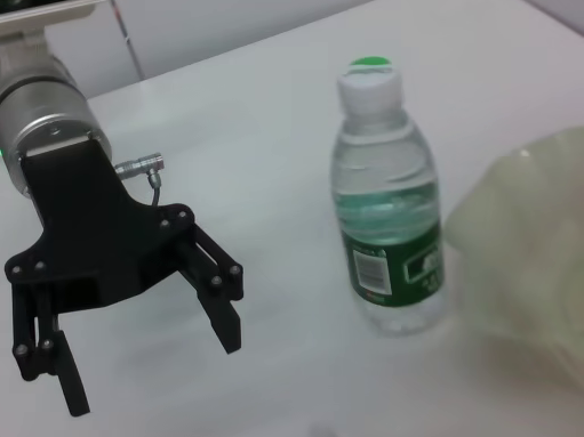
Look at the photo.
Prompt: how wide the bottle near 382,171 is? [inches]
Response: 2

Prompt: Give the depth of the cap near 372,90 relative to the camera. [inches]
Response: 14

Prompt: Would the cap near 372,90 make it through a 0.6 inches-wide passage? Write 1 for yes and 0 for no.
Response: 0

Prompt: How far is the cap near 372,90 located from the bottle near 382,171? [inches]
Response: 2

